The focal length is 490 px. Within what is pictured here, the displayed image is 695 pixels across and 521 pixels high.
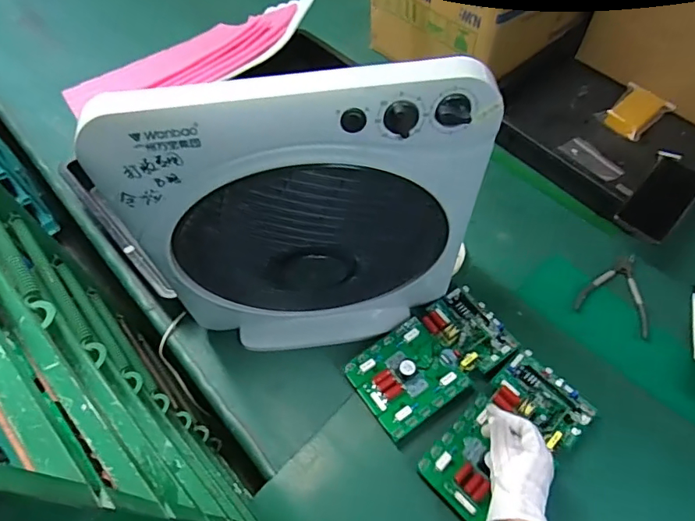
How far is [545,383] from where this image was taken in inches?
25.63

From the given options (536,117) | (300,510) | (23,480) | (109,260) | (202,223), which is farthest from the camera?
(536,117)

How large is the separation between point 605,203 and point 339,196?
0.495 meters

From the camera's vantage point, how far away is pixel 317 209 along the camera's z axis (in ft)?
1.621

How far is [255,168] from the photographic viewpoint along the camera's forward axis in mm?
449

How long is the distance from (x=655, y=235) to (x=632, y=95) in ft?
1.224

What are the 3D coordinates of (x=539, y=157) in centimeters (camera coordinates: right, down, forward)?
(33.1, -17.8, 84.0)

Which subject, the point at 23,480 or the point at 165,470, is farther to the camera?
the point at 165,470

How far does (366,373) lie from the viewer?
26.60 inches

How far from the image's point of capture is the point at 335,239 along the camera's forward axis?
533 millimetres

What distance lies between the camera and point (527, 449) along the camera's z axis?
528mm

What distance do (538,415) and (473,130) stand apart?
1.283ft

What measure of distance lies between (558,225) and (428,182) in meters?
0.473

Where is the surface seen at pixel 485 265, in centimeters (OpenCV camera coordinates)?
(22.7, 0.8, 80.0)

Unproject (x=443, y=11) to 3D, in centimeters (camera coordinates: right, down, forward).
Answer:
(16.9, -43.8, 85.7)

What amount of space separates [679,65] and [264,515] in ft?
3.313

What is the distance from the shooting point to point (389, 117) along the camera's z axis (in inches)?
16.45

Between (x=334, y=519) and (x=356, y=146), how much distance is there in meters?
0.469

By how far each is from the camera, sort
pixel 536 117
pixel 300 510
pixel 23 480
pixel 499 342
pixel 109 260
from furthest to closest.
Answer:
pixel 536 117 > pixel 109 260 > pixel 499 342 > pixel 300 510 > pixel 23 480

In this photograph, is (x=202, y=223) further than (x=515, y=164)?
No

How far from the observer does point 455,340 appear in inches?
27.07

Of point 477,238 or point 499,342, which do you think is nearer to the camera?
point 499,342

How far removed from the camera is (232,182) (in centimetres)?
46.0
